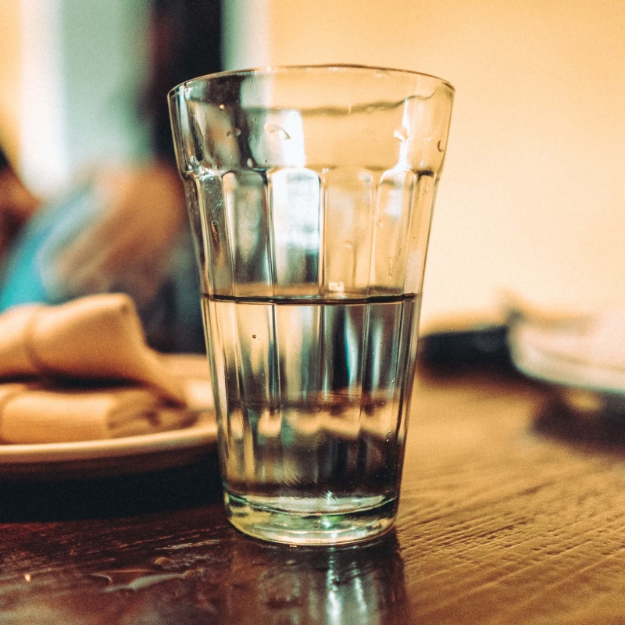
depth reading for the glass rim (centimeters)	27.8
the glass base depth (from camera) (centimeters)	28.2
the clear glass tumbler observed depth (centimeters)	28.7
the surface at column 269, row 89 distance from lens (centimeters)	28.0
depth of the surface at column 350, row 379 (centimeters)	29.0
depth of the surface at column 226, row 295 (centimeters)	29.7
